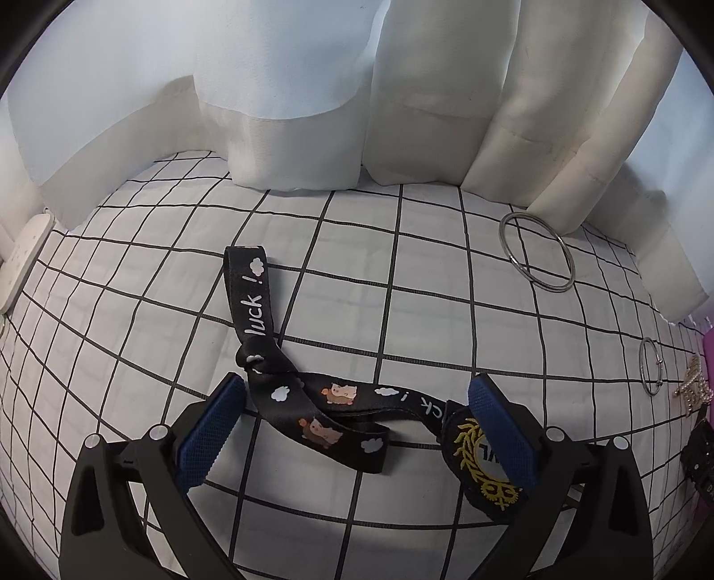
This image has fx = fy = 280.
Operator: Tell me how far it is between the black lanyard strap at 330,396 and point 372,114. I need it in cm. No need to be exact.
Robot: 16 cm.
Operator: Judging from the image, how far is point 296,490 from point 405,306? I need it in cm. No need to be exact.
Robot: 10 cm.
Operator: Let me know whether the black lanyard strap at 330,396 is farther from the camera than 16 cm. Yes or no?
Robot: No.
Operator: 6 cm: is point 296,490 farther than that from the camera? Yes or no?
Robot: Yes.
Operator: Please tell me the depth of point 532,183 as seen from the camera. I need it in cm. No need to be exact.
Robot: 17 cm.
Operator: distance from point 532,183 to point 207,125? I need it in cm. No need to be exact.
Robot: 28 cm.
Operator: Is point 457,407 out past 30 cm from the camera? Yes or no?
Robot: No.
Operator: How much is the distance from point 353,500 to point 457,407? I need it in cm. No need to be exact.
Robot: 6 cm.
